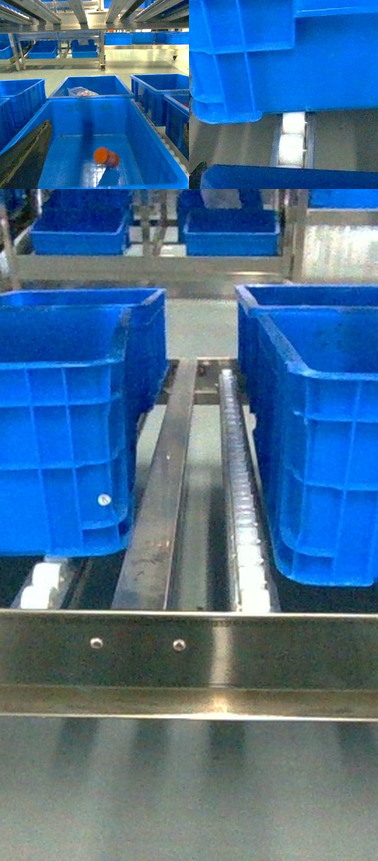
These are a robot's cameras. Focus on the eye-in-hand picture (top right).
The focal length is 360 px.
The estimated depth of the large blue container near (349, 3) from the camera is 24 centimetres.
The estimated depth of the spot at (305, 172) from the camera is 7 centimetres.
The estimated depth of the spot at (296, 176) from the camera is 7 centimetres.
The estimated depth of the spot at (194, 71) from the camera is 31 centimetres.
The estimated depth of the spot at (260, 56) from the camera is 29 centimetres.
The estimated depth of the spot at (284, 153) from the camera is 32 centimetres.
